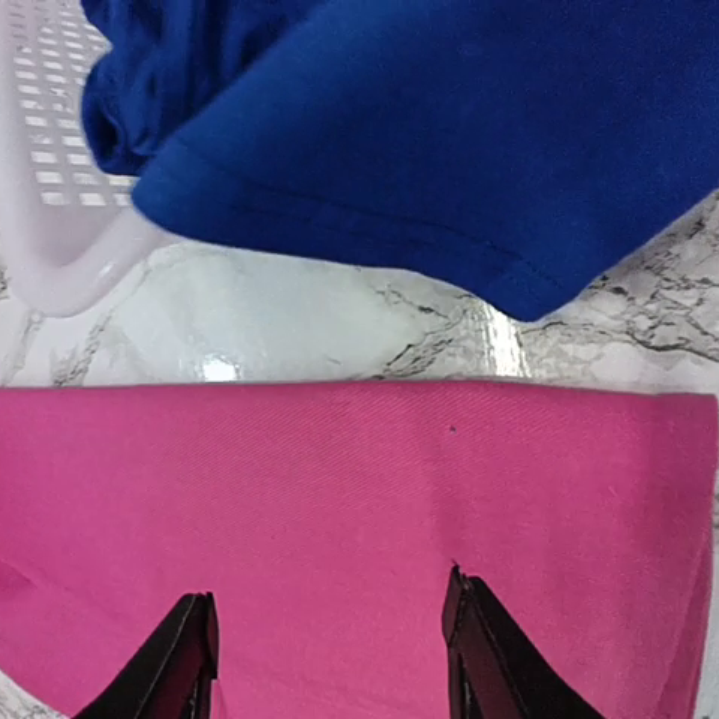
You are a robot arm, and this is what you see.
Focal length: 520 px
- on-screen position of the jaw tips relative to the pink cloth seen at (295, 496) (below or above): below
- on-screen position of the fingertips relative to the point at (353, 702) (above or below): above
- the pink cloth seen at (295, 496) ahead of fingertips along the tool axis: 9.7 cm
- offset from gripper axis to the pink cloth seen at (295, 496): left 0.8 cm / down 5.3 cm
